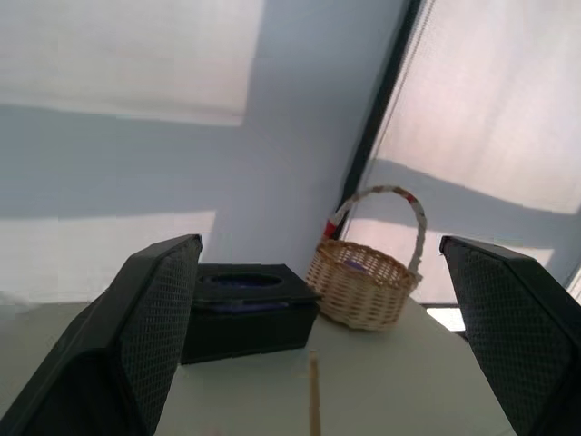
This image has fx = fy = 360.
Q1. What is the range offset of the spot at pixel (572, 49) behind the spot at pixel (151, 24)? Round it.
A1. 0.37 meters.

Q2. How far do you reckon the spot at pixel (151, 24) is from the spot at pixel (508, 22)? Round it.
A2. 0.78 meters.

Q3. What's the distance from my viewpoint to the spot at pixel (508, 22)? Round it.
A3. 0.81 meters.

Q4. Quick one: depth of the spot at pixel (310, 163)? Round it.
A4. 0.80 meters.

